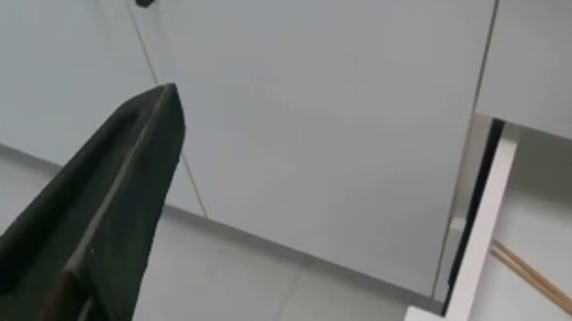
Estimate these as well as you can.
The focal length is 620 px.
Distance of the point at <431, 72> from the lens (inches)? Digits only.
23
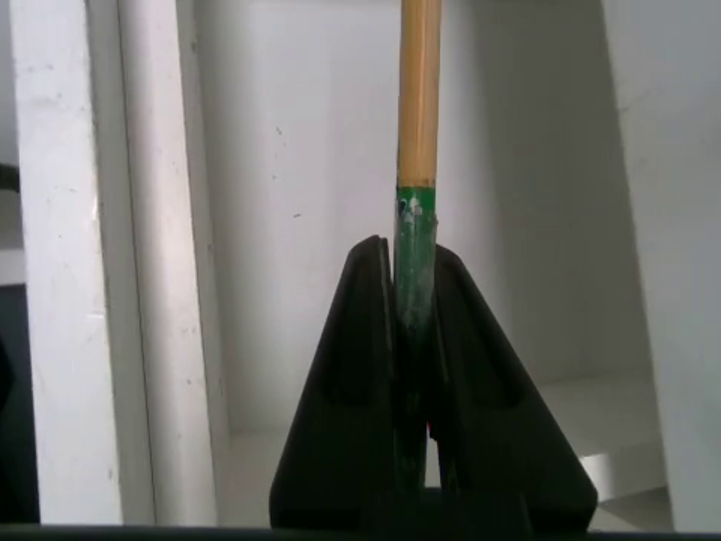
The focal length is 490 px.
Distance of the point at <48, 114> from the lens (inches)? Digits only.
5
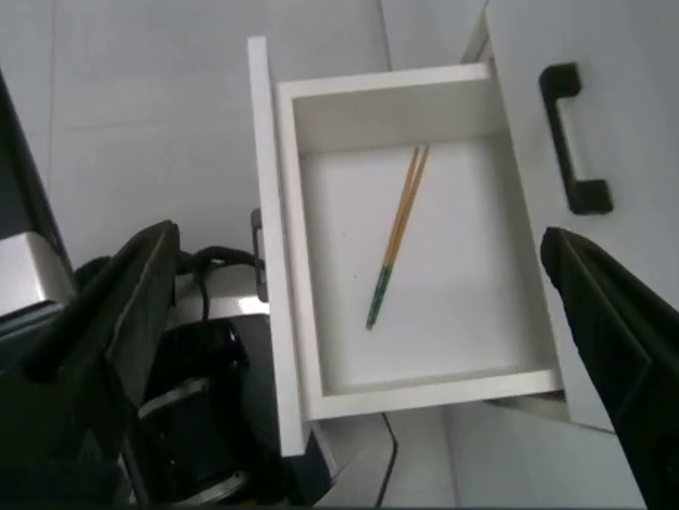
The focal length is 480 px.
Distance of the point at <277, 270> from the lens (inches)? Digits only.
16
